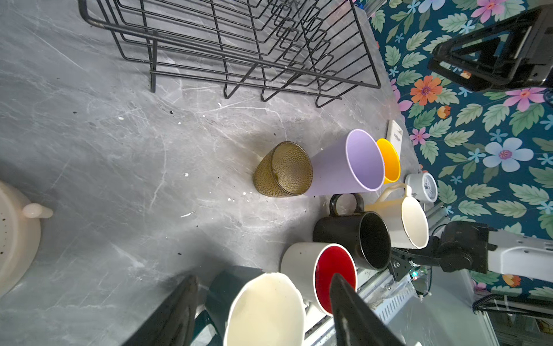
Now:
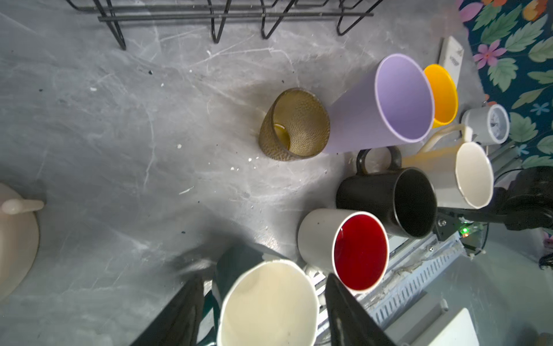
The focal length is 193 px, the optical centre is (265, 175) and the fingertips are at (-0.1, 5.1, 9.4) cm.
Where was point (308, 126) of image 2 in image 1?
[295, 171]
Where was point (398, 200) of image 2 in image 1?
[362, 236]
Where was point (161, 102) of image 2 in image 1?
[176, 137]
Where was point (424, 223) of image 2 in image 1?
[383, 257]
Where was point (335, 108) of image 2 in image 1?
[315, 160]
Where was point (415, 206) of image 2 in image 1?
[375, 242]
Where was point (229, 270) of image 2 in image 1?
[230, 284]
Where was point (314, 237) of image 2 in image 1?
[296, 265]
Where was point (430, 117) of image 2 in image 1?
[382, 175]
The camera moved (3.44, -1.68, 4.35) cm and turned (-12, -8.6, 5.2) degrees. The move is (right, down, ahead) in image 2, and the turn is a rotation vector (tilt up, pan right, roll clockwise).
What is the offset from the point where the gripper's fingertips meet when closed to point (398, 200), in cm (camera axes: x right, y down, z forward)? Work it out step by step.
Same point in image 1: (362, 236)
Lens distortion: small, but non-square pixels can throw off triangulation
Depth ≈ 28.0 cm
Right of the camera ≈ 19.4 cm
Down from the camera ≈ 3.4 cm
From the fingertips = (right, down, depth) - fingertips = (19.4, 3.4, 28.0) - (-0.1, 5.1, 9.4) = (19.5, -1.7, 18.6) cm
Between the fingers? no
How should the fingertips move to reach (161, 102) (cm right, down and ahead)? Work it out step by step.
Same point in image 1: (176, 137)
Lens distortion: small
Without the rotation = (176, 137) rotated by (12, 8.6, -5.2) degrees = (200, 103)
Disparity in x = 200 - 161 = 39 px
Pixels from centre = 200 - 265 = -65 px
Depth = (focal length · move right - pixels from centre · move ahead) / disparity = (193 · 3.44 - (-65) · 4.35) / 39 = (663.92 - (-282.75)) / 39 = 946.67 / 39 = 24.3 cm
Right of the camera ≈ -13.1 cm
Down from the camera ≈ -8.5 cm
From the fingertips = (right, down, depth) - fingertips = (-13.1, -8.5, 24.3) - (-0.1, 5.1, 9.4) = (-13.0, -13.6, 14.9) cm
Between the fingers? no
